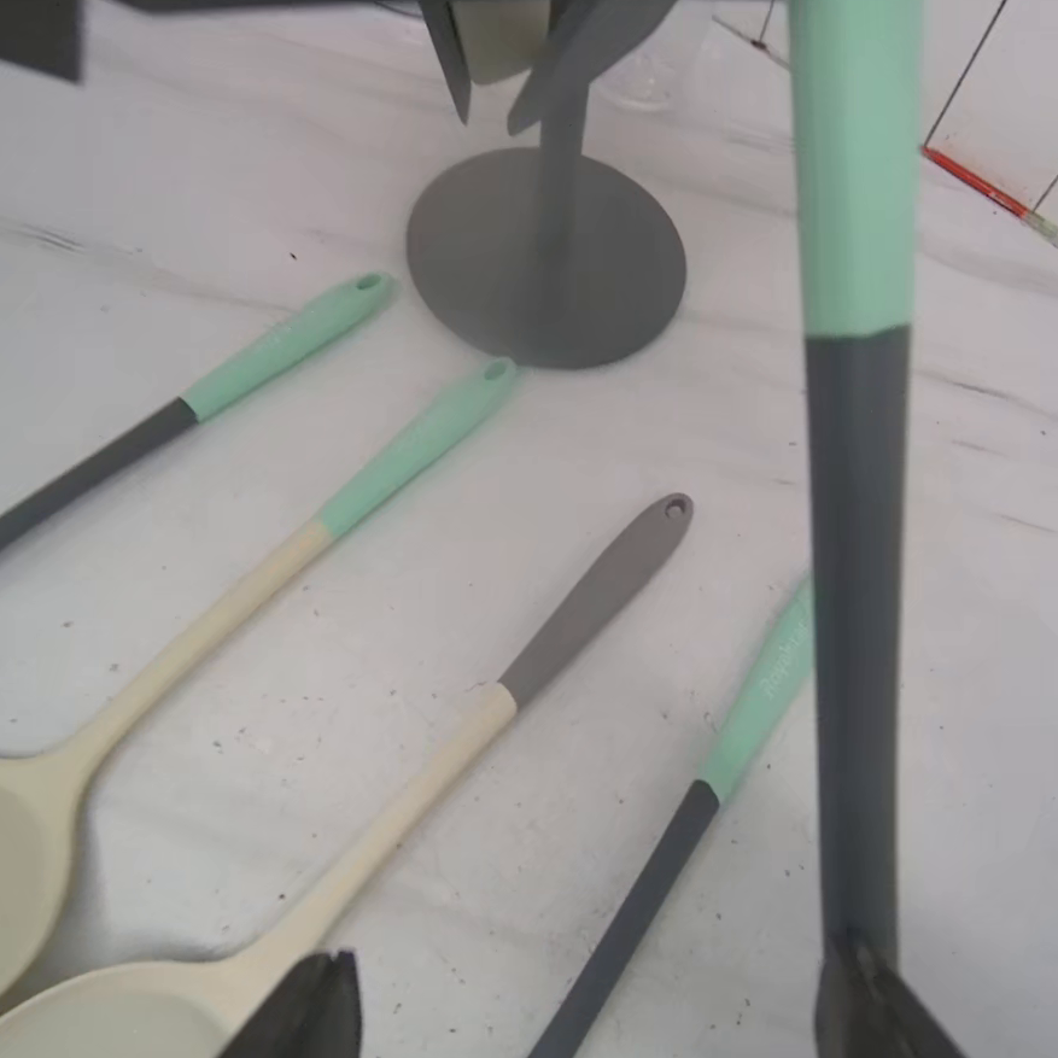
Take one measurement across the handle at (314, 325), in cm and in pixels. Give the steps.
True size ≈ 10.5 cm
Edge pixels: (189, 405), (391, 276)
Apparent size = sqrt((391 - 189)^2 + (405 - 276)^2) = 240 px
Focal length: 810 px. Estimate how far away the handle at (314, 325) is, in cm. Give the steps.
Depth = focal length * true size / apparent size = 810 * 10.5 / 240 = 35.4 cm
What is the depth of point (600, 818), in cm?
28.5
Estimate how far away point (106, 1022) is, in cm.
23.2
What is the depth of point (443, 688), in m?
0.30
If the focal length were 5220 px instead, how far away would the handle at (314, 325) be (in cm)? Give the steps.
Depth = focal length * true size / apparent size = 5220 * 10.5 / 240 = 228.4 cm
